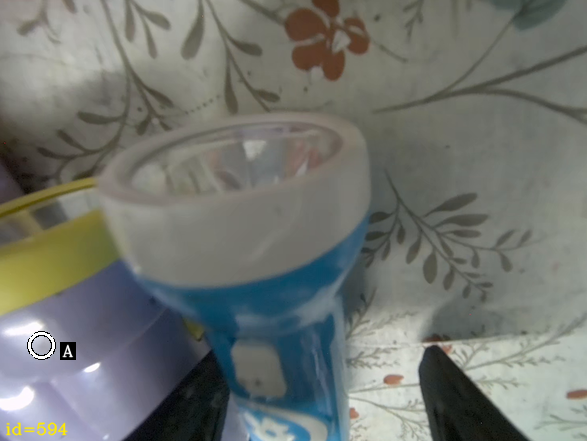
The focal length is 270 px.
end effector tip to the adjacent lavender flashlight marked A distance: 7.7 centimetres.
